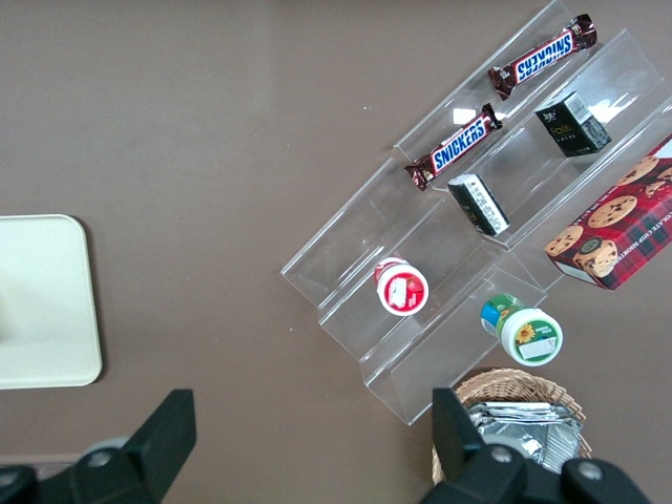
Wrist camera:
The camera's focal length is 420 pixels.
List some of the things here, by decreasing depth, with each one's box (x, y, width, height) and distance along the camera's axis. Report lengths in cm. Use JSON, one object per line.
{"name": "wicker basket", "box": [433, 369, 159, 115], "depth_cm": 62.1}
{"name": "clear acrylic organizer", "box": [282, 1, 388, 423], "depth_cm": 54.0}
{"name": "chocolate bar", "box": [404, 103, 98, 87], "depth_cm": 51.0}
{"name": "small black box", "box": [536, 92, 75, 64], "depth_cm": 43.5}
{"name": "chocolate bar", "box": [448, 174, 61, 62], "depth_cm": 42.2}
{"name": "white red-labeled jar", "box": [374, 257, 54, 59], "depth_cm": 41.3}
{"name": "white green-labeled jar", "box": [481, 294, 82, 72], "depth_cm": 36.8}

